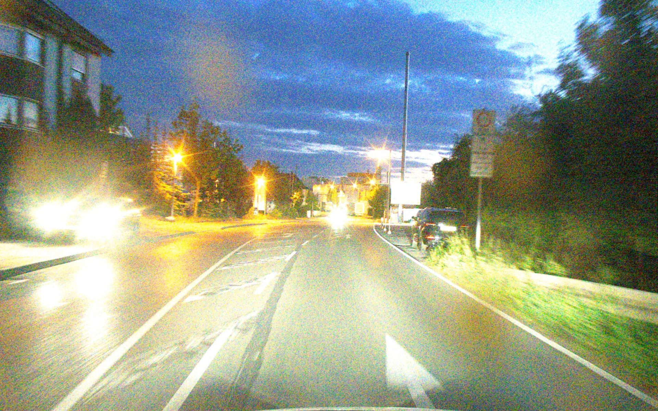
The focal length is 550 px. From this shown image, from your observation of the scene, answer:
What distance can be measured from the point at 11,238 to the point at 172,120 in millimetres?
25971

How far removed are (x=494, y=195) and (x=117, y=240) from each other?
18.4 metres

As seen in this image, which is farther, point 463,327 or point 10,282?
point 10,282

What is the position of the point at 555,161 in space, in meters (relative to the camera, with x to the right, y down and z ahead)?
(7.13, -1.24, 17.86)

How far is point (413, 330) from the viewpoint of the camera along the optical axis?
22.6 feet

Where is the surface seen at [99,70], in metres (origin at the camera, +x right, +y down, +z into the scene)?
(-12.26, -6.54, 28.87)

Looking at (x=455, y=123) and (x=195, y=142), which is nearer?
(x=455, y=123)

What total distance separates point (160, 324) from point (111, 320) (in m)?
0.73

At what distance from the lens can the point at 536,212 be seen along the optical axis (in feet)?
62.1

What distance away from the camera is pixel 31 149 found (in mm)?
21986

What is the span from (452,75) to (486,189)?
1656 centimetres

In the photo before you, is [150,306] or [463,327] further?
[150,306]

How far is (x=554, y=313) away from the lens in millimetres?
7266

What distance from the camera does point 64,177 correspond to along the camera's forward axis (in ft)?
65.5

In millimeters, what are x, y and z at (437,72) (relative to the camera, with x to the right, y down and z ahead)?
(2639, -3180, 14179)

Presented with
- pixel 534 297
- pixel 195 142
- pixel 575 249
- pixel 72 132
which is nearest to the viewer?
pixel 534 297

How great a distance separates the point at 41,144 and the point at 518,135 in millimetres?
19021

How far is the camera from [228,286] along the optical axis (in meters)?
10.3

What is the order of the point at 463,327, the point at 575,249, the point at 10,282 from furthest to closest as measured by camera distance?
the point at 575,249, the point at 10,282, the point at 463,327

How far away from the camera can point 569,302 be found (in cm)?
686

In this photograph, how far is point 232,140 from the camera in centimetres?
4993

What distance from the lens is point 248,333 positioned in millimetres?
6678

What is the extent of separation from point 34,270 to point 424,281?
8.22 m
